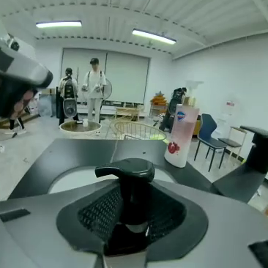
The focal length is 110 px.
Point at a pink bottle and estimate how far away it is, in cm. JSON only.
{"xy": [183, 133], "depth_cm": 30.5}
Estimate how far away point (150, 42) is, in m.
3.52
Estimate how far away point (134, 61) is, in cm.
418.4
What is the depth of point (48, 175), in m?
0.23
